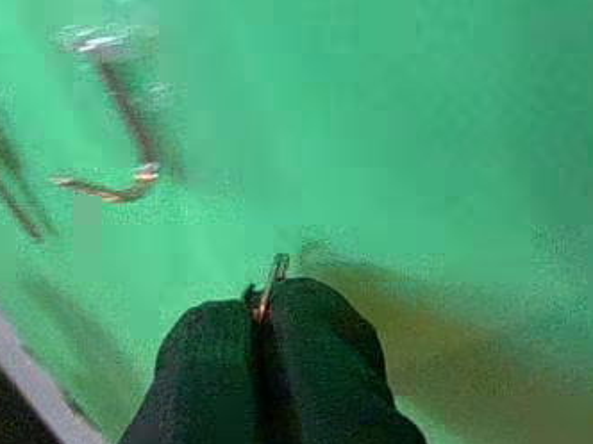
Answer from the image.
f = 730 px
Say whether point x=99, y=350 sits closer to the lens than point x=483, y=423 does. True or false?

false

Give me the range from the camera to point x=175, y=230.

Around 13.1 centimeters.

How much distance separates the camera from point x=406, y=316?

That's 9.7 centimeters.

Tell me how far into the scene point x=217, y=225 sits, measured from the camera.

11.8 centimeters or so.

depth of point x=413, y=6

Point x=413, y=6 sits about 6.7 centimeters away.

